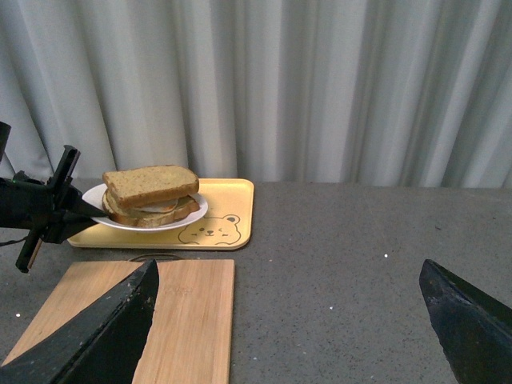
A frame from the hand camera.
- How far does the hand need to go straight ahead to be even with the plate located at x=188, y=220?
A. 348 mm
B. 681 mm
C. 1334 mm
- A
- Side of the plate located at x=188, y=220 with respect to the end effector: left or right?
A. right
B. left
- B
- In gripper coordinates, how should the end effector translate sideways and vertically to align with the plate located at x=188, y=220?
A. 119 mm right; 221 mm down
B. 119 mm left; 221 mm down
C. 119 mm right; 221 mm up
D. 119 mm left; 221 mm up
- B
